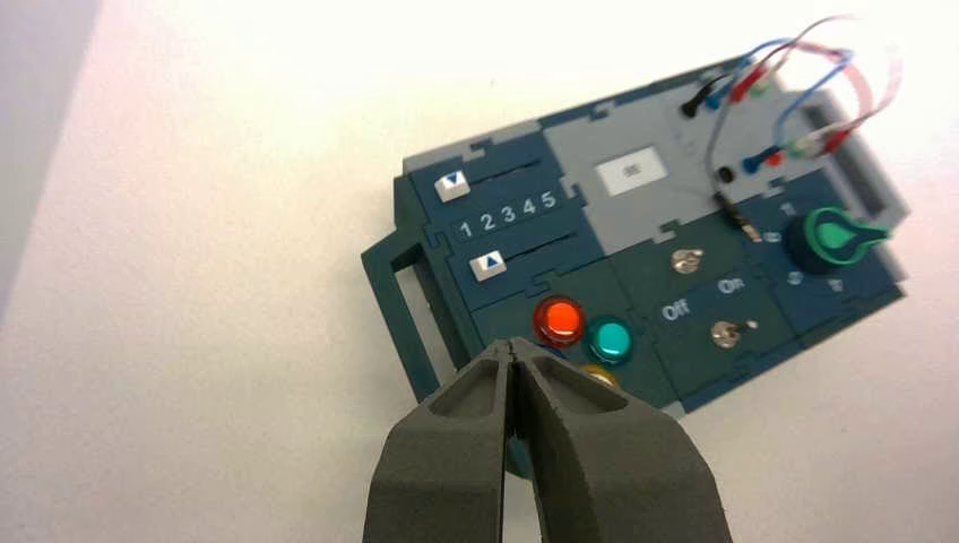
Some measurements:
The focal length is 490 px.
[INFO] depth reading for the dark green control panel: 323 mm
